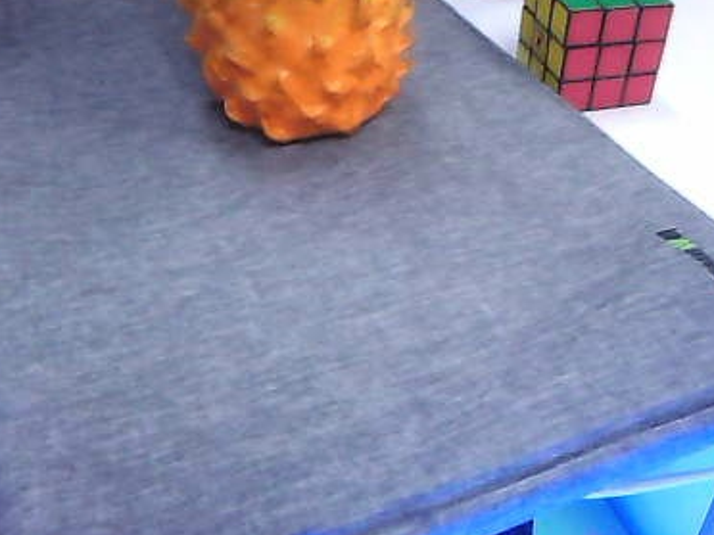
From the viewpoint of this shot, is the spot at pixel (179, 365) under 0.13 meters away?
no

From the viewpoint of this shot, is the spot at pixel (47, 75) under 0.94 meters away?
yes

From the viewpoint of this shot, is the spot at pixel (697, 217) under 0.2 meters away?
no

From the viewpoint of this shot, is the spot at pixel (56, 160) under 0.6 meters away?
yes

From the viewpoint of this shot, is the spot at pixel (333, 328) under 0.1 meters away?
no

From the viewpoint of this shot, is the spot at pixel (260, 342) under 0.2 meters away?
no

